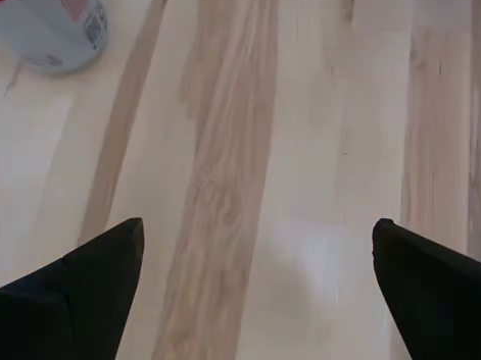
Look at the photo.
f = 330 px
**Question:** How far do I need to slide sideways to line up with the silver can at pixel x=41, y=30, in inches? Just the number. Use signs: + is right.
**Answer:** -4.4

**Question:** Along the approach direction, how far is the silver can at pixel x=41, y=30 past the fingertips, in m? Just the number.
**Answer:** 0.097

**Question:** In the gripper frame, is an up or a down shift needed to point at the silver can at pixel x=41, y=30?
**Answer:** up

